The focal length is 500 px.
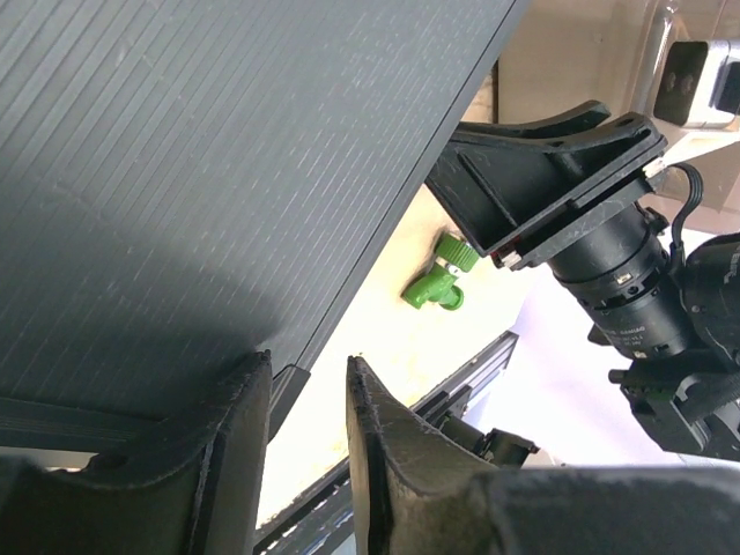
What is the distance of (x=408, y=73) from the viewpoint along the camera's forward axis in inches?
5.83

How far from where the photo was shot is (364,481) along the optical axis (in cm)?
8.4

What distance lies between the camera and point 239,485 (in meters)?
0.099

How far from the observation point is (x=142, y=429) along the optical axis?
0.118m

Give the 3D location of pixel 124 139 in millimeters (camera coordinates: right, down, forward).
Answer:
(-45, -25, 87)

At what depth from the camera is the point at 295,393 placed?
0.551ft

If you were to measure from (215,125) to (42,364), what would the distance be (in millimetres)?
59

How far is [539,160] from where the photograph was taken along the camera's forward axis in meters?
0.246

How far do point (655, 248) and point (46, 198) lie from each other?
285mm

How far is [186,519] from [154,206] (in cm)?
6.1

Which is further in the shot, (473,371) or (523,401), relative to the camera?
(523,401)

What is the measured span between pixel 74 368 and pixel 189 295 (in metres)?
0.029

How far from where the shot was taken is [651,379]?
309 millimetres

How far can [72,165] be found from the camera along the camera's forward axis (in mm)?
81

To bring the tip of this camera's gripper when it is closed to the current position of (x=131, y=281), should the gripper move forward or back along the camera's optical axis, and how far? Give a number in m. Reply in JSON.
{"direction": "back", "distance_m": 0.047}

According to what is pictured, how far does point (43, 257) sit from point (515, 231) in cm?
22.4

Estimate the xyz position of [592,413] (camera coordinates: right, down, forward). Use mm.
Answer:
(385, 237, 889)

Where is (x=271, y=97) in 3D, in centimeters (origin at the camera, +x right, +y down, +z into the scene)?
(-2.2, -4.0, 11.0)

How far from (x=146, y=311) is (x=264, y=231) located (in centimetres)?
3.6

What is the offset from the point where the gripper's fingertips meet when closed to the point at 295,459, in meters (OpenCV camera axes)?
(-0.046, 0.131, 0.276)

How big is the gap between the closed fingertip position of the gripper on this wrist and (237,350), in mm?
21

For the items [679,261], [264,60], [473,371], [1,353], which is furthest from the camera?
[473,371]

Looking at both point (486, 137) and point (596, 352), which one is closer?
point (486, 137)

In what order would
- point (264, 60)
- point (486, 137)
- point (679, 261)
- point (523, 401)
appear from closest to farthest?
point (264, 60) → point (486, 137) → point (679, 261) → point (523, 401)

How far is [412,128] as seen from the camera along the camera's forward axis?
161 mm

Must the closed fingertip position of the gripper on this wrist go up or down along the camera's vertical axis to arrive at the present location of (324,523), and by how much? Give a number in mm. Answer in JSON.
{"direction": "down", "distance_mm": 238}

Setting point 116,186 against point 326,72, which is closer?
point 116,186
